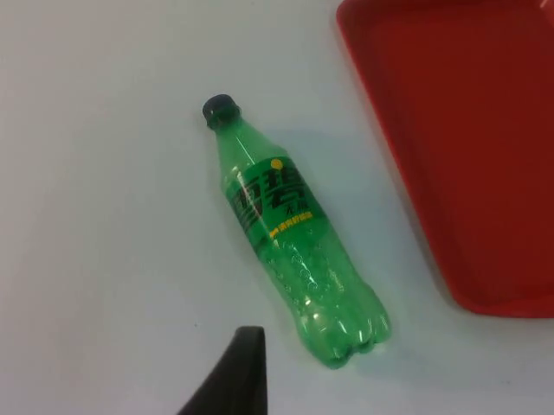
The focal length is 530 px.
### Find the distance between the surface at (132, 13) and the camera. Report lengths in metres. Reply in plain English.
0.532 metres or so.

### Looking from the camera, how much further away is the surface at (226, 19) than the surface at (209, 294), in metres? Reply in plain English.
The gap is 0.132 metres.

### How far back from the lens is the surface at (9, 96), in metres? Reply in plain English.
It's roughly 0.472 metres from the lens.

### Determine whether the tray at (459, 129) is positioned at a distance of less than 1 metre from the camera. Return a boolean.
True

### Need to know the nearer one: the surface at (197, 97) or the surface at (299, 172). Reply in plain English.
Should be the surface at (299, 172).

### If I'm looking through this camera, how far away is the surface at (227, 248), in metres? Reply in plain English.
0.428 metres from the camera.

